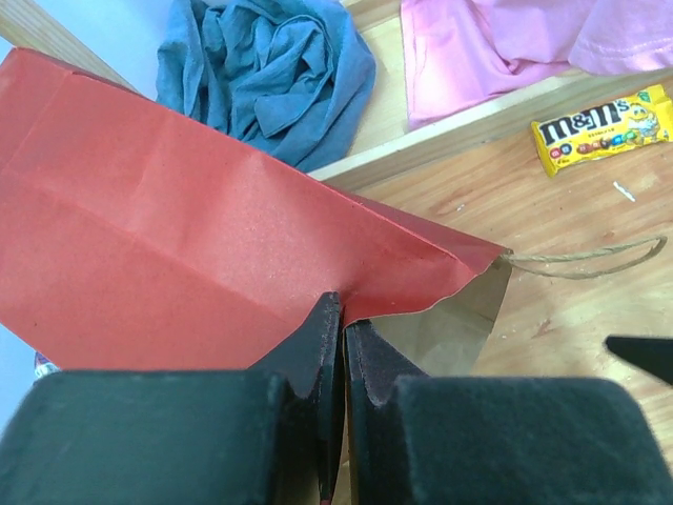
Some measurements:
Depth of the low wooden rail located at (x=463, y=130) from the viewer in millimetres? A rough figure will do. 426 mm
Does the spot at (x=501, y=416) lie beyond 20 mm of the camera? yes
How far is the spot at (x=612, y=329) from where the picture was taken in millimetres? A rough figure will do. 372 mm
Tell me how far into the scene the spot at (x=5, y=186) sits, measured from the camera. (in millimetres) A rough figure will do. 192 mm
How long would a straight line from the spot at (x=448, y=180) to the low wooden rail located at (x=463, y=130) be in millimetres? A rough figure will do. 57 mm
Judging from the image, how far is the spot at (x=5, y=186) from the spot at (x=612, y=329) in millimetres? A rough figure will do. 456 mm
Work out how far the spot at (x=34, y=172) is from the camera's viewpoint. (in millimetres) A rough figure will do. 192 mm
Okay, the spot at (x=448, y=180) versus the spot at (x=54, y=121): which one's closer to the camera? the spot at (x=54, y=121)
